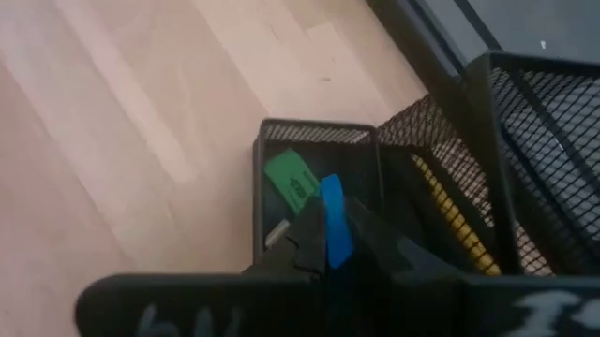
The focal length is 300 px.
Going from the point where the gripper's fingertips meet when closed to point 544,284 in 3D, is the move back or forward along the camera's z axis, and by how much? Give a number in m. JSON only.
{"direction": "back", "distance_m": 0.074}

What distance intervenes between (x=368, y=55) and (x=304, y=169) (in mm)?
89

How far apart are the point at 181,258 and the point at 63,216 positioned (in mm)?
54

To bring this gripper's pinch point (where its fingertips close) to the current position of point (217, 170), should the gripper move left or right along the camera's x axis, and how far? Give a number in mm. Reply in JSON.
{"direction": "left", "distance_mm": 52}

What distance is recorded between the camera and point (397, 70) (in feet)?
0.630

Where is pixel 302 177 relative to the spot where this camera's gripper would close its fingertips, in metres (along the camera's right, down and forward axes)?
(-0.009, -0.013, 0.044)

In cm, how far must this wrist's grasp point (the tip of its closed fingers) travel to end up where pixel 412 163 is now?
4.8

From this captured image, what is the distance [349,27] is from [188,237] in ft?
0.505

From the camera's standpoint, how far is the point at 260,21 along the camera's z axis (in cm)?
17.6

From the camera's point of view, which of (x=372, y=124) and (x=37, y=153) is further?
(x=372, y=124)

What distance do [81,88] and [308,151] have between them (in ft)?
0.376

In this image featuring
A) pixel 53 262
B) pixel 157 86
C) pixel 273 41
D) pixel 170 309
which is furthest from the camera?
pixel 273 41

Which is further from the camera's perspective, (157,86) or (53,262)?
(157,86)

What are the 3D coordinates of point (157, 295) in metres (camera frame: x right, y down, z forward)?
(-0.016, 0.014, 0.033)

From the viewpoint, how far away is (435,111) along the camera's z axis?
0.354 ft

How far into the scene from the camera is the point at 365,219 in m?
0.088

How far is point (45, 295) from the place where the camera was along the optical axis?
4.93 inches

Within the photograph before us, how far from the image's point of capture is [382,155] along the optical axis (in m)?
0.141

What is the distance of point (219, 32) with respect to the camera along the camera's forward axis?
168 millimetres

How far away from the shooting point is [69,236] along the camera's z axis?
13.1 cm

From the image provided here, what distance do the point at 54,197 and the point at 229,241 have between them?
0.079 metres

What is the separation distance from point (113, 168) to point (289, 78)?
0.101m

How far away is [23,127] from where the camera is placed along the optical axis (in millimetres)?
135

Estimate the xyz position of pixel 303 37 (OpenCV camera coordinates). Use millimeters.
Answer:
(3, -76, 181)

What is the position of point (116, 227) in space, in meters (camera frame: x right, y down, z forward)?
(-0.083, 0.028, 0.137)

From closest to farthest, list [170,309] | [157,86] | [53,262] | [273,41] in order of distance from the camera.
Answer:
[170,309] → [53,262] → [157,86] → [273,41]

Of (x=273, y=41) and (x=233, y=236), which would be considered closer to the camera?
(x=233, y=236)
